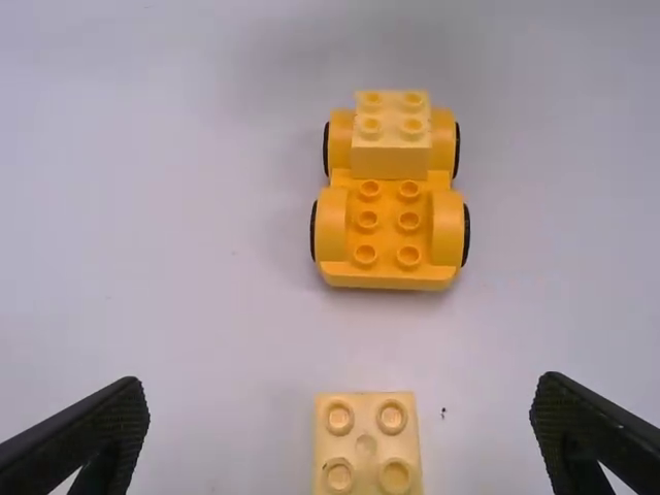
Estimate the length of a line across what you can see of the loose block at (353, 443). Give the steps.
True span ≈ 3.1 cm
Opposite edges: (314, 443), (419, 443)
Span in the image = 419 - 314 = 105 px
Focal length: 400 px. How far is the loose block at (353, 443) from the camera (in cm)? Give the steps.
Depth = focal length × true span / span in the image = 400 × 3.1 / 105 = 11.8 cm
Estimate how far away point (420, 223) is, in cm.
15.6
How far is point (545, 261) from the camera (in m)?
0.171
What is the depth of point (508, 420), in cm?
13.9
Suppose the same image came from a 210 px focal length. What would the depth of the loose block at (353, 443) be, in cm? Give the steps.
Depth = focal length × true span / span in the image = 210 × 3.1 / 105 = 6.2 cm
